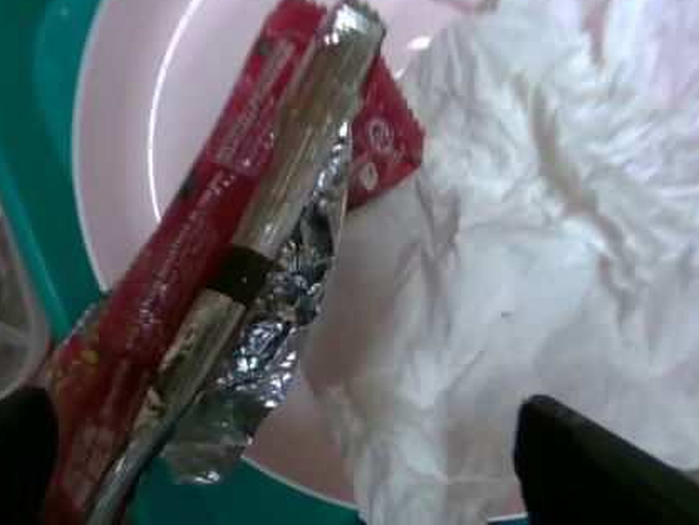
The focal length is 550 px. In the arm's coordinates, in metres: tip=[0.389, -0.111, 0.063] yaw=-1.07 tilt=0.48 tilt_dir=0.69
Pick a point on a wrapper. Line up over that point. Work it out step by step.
Wrapper: at (255, 259)
Going straight down, the gripper lands at: (295, 375)
Offset right in the picture ≈ -0.007 m
Offset up in the picture ≈ 0.027 m
Picture right, in the arm's axes = (cos(yaw), sin(yaw)) = (cos(-1.07), sin(-1.07)) = (0.480, -0.877)
Picture up, in the arm's axes = (-sin(yaw), cos(yaw)) = (0.877, 0.480)
Move = offset right · picture right + offset up · picture up = -0.007 · (0.480, -0.877) + 0.027 · (0.877, 0.480) = (0.020, 0.019) m
Target = tip + move = (0.389, -0.111) + (0.020, 0.019) = (0.409, -0.092) m
Distance to move = √(0.020² + 0.019²) = 0.028 m
Lined up to begin with (within 0.02 m)? 0.028 ≥ 0.02, so no
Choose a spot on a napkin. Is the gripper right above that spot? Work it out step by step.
Napkin: at (555, 240)
Going straight down, the gripper lands at: (295, 375)
Offset right in the picture ≈ 0.068 m
Offset up in the picture ≈ 0.031 m
Picture right, in the arm's axes = (cos(yaw), sin(yaw)) = (cos(-1.07), sin(-1.07)) = (0.480, -0.877)
Picture up, in the arm's axes = (-sin(yaw), cos(yaw)) = (0.877, 0.480)
Move = offset right · picture right + offset up · picture up = 0.068 · (0.480, -0.877) + 0.031 · (0.877, 0.480) = (0.060, -0.045) m
Target = tip + move = (0.389, -0.111) + (0.060, -0.045) = (0.449, -0.156) m
Distance to move = √(0.060² + (-0.045)²) = 0.075 m
Lined up (within 0.02 m)? 0.075 ≥ 0.02, so no
